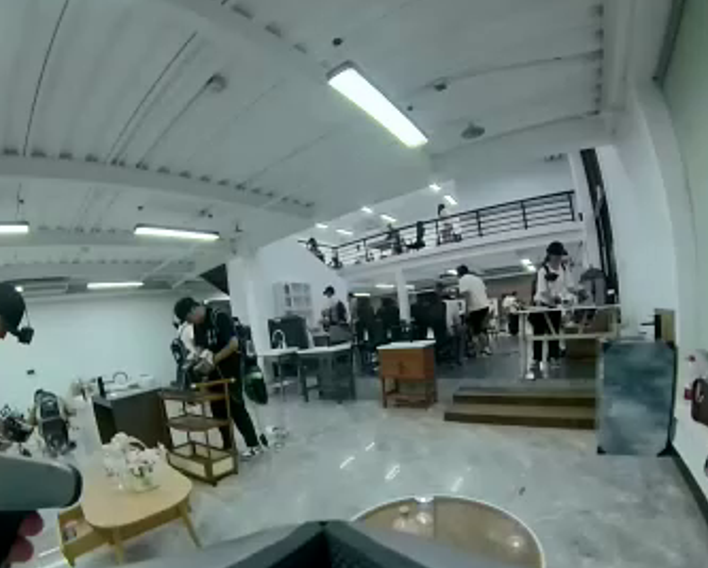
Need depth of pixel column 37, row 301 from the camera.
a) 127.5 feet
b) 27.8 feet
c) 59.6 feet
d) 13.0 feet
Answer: d)
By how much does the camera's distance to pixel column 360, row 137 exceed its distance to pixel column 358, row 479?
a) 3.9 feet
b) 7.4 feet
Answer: a)
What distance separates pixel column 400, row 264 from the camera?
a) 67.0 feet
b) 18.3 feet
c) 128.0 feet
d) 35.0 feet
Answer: b)
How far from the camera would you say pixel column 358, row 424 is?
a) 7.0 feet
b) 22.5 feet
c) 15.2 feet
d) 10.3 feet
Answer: d)
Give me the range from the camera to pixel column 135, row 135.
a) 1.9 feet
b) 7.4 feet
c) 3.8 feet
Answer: b)
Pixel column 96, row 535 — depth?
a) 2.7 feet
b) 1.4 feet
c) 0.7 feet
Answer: a)
